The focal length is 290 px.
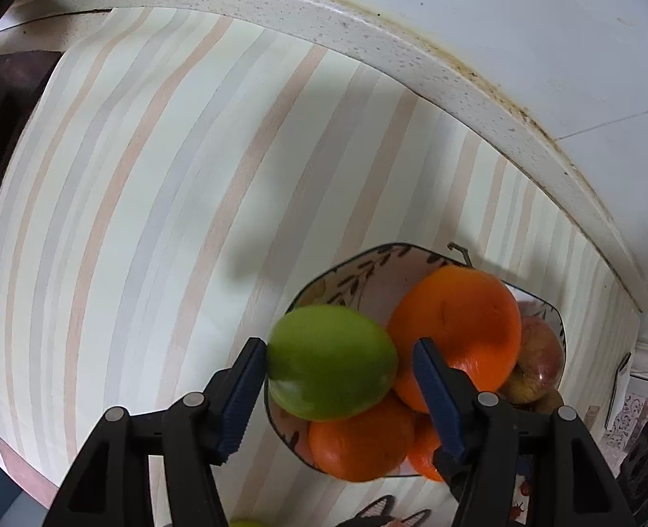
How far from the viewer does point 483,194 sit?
0.204 meters

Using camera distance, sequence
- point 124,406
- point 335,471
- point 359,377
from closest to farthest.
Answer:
point 359,377 → point 335,471 → point 124,406

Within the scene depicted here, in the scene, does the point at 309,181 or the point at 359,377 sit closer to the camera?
the point at 359,377

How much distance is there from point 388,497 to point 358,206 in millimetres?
249

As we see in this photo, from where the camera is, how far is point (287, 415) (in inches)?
5.90

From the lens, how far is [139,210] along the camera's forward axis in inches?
6.02

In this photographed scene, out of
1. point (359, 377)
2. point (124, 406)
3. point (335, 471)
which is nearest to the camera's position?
point (359, 377)

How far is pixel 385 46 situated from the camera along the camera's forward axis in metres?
0.155

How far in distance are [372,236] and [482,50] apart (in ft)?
0.505

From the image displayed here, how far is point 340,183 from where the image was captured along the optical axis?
18.0 centimetres

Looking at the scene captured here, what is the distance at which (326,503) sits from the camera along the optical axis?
180mm

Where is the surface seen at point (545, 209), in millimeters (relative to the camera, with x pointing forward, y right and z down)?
(222, 220, -55)

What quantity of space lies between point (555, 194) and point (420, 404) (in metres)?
0.251

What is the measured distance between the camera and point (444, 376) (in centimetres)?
8.3

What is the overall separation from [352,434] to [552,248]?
0.260 m

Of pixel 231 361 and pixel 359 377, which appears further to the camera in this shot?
pixel 231 361

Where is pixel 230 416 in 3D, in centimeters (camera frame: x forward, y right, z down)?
(7.2, -2.8, 4.4)

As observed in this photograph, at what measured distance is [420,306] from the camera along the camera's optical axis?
0.429 ft

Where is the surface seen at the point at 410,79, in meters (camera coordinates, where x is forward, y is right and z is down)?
(0.179, 0.063, -0.139)

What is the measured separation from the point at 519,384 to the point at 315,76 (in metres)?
0.258

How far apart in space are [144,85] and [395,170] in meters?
0.194

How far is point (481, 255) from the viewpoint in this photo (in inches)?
8.02
